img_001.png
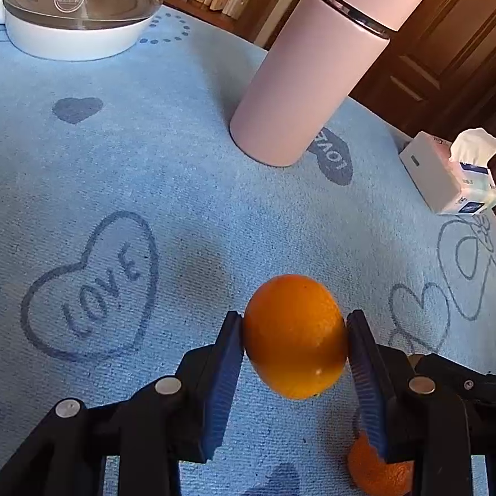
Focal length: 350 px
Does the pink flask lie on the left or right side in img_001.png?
right
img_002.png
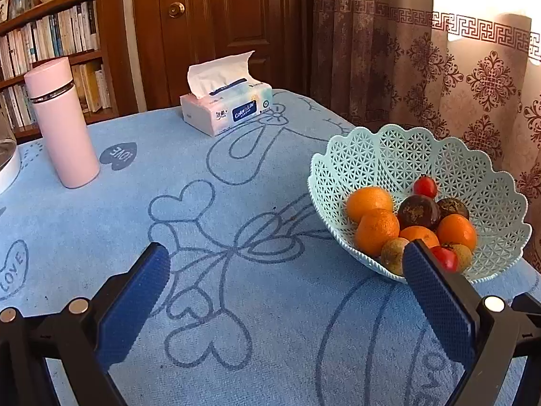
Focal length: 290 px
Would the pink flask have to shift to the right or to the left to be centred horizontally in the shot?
right
